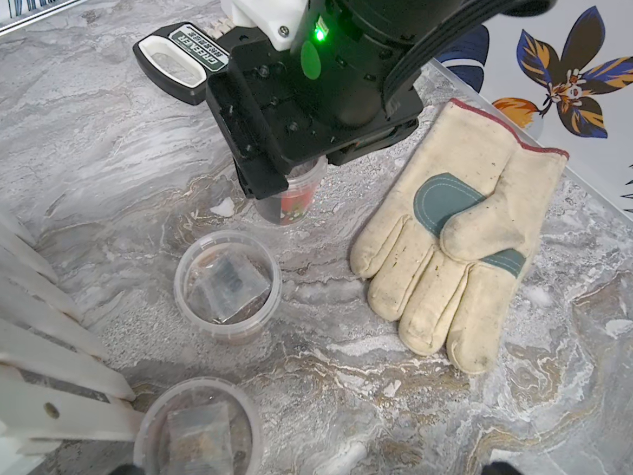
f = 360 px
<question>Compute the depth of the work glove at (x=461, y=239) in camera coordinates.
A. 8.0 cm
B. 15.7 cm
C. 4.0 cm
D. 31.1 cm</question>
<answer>D. 31.1 cm</answer>
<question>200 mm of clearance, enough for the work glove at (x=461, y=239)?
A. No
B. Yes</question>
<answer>B. Yes</answer>
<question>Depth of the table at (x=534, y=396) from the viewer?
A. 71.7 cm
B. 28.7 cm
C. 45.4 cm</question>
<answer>B. 28.7 cm</answer>
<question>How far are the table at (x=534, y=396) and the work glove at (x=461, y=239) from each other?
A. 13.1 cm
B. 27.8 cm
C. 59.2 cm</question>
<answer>A. 13.1 cm</answer>
